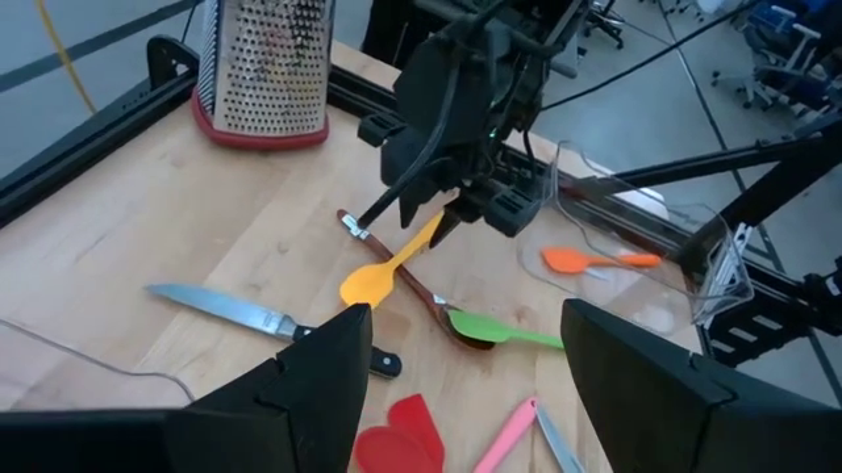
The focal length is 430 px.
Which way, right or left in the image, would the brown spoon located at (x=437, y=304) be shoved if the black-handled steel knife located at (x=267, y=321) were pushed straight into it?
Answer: right
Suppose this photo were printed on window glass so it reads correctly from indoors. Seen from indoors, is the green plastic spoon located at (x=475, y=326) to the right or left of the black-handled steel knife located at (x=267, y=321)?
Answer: right
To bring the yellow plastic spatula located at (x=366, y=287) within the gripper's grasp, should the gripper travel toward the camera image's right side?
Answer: no
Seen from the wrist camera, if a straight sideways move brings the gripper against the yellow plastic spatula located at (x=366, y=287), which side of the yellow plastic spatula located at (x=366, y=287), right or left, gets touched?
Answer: right
